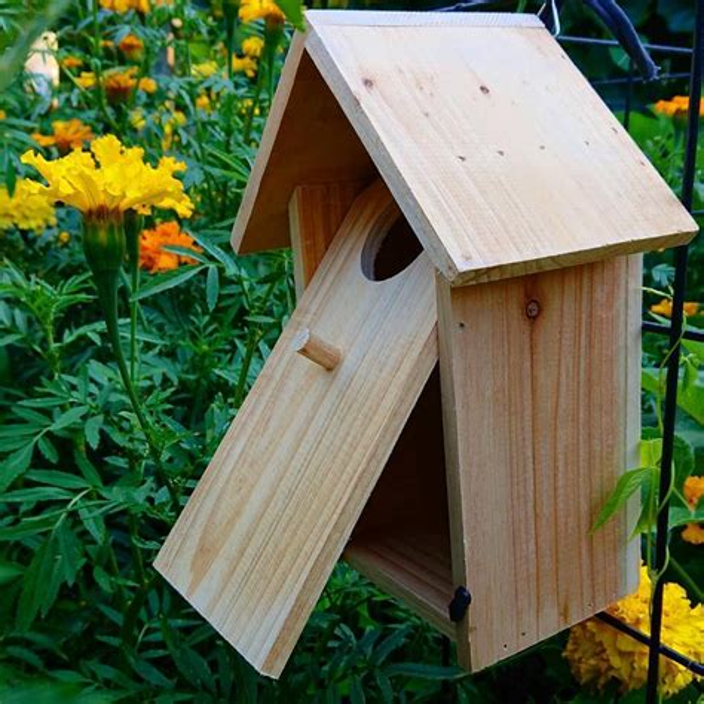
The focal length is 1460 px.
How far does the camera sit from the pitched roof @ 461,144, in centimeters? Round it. 50cm.
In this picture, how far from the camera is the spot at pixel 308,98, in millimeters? 549mm.
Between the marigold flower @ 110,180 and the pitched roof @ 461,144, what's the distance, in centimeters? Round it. 14cm.
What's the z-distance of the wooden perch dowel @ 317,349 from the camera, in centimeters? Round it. 53cm.
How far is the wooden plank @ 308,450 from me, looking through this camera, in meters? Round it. 0.53m.
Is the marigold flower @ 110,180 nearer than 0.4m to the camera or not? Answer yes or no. No.
